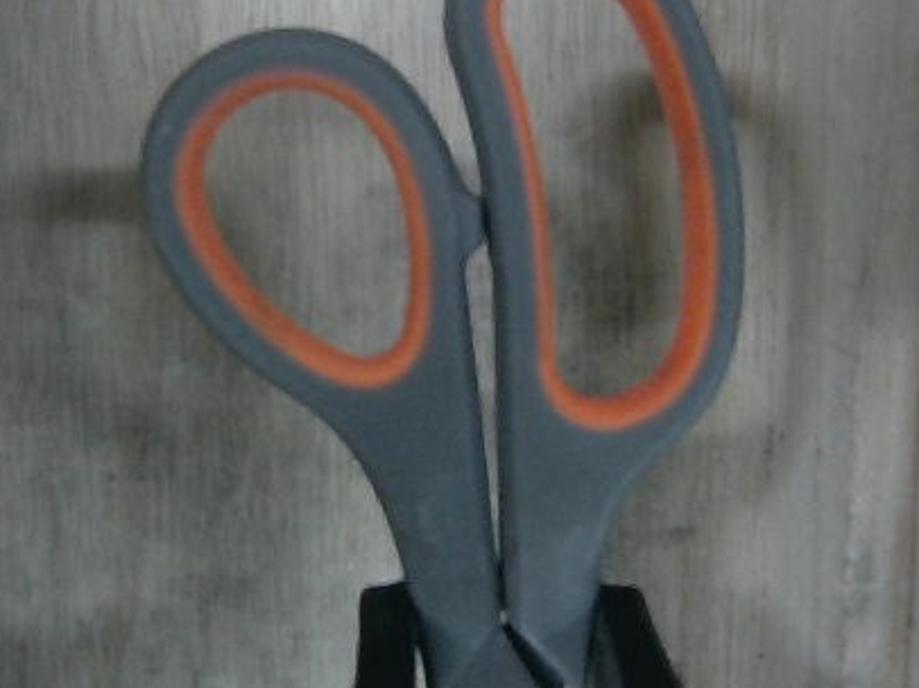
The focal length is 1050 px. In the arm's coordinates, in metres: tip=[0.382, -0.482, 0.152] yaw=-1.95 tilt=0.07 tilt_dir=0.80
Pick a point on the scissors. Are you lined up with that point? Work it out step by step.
Scissors: pixel (505, 612)
Where the gripper would land: (501, 649)
Error right in the picture ≈ 0.001 m
Error up in the picture ≈ 0.013 m
Picture right, in the arm's axes = (cos(yaw), sin(yaw)) = (cos(-1.95), sin(-1.95)) = (-0.370, -0.929)
Picture up, in the arm's axes = (-sin(yaw), cos(yaw)) = (0.929, -0.370)
Move = error right · picture right + error up · picture up = 0.001 · (-0.370, -0.929) + 0.013 · (0.929, -0.370) = (0.012, -0.006) m
Goal = tip + move = (0.382, -0.482) + (0.012, -0.006) = (0.394, -0.488) m
Distance to move = √(0.012² + (-0.006)²) = 0.013 m
Lined up (within 0.02 m)? 0.013 < 0.02, so yes
